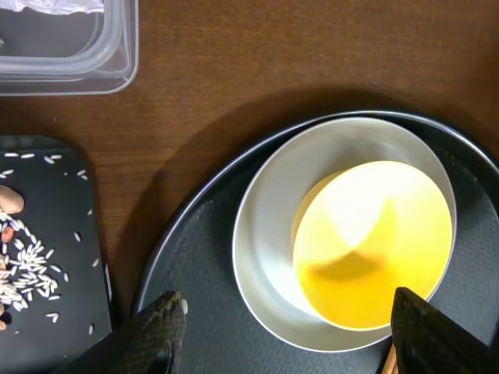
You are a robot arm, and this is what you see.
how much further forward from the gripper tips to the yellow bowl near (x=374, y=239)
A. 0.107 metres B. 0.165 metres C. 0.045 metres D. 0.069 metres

B

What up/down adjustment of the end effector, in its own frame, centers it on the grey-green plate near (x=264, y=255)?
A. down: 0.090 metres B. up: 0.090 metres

A

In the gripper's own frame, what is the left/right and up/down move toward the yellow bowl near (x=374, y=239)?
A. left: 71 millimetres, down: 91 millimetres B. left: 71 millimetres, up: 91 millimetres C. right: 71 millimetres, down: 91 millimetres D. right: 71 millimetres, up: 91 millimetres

C

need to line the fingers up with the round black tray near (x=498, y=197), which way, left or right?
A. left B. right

B

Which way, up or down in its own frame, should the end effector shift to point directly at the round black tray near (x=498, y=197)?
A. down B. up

A

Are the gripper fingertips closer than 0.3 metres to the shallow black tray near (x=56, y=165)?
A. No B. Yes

B

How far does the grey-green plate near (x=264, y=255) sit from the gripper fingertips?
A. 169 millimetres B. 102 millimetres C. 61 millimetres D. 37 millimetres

A

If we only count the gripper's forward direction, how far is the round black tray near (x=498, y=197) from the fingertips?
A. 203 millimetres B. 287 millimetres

A

